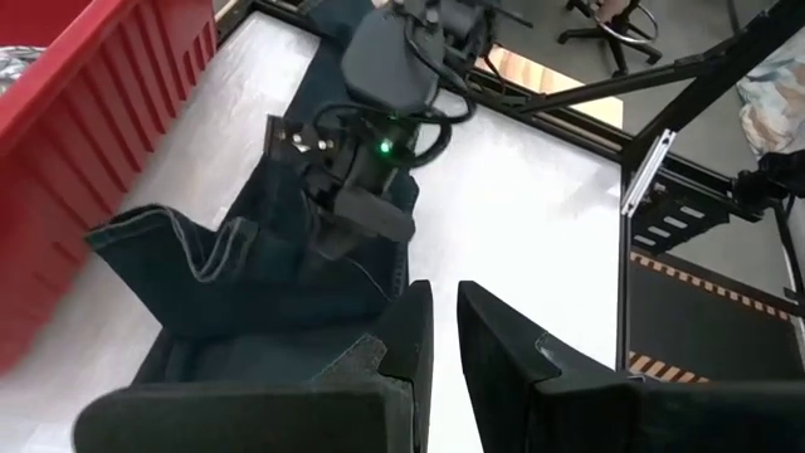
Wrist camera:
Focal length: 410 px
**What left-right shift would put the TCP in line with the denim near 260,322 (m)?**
0.170 m left

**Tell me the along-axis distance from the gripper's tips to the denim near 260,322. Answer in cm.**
about 28.6 cm

